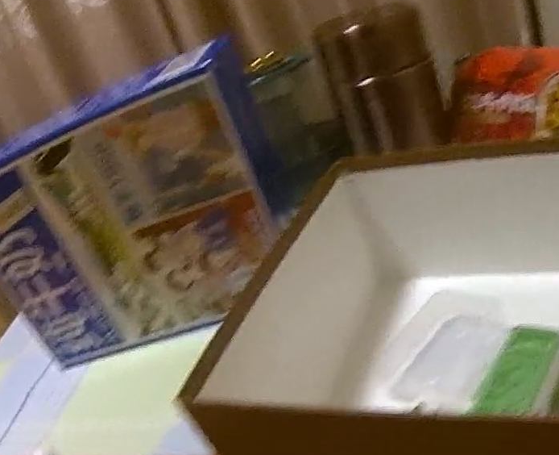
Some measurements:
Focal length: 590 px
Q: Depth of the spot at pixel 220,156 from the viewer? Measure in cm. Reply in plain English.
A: From the viewpoint of this photo, the spot at pixel 220,156 is 46 centimetres away.
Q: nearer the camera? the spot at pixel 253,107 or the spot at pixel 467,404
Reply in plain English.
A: Of the spot at pixel 253,107 and the spot at pixel 467,404, the shallower in depth is the spot at pixel 467,404.
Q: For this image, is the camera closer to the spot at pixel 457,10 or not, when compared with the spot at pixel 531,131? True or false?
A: false
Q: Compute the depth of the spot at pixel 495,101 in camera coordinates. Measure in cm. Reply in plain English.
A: The depth of the spot at pixel 495,101 is 57 centimetres.
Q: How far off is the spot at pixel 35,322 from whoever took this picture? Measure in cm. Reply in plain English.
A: The camera sees the spot at pixel 35,322 at a depth of 56 centimetres.
